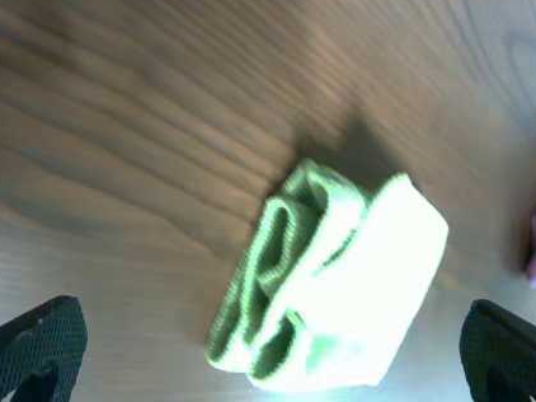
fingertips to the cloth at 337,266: 118 mm
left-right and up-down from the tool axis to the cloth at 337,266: right 35 mm, down 61 mm
